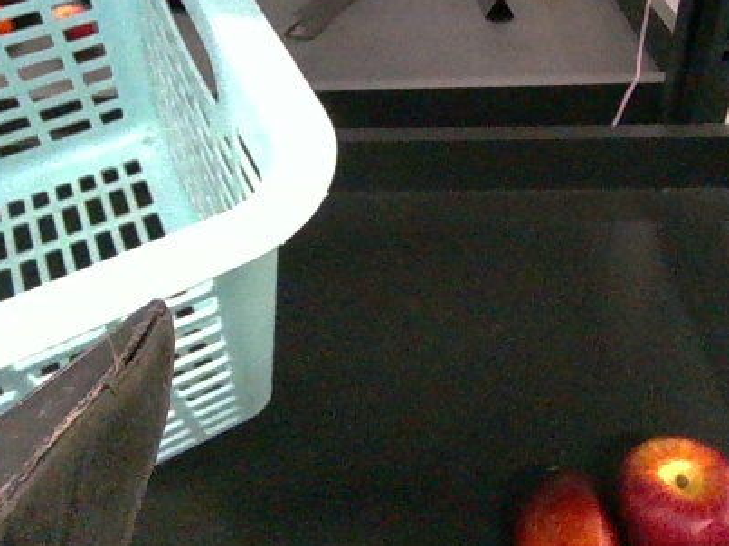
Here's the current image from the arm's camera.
Operator: Quick sanity check: is the red apple at (684,505) closer than 28 cm to the end effector tips? (yes/no)
Robot: No
Operator: fingertips to the elongated red-and-yellow fruit at (570,545) under 18 cm? (yes/no)
Robot: No
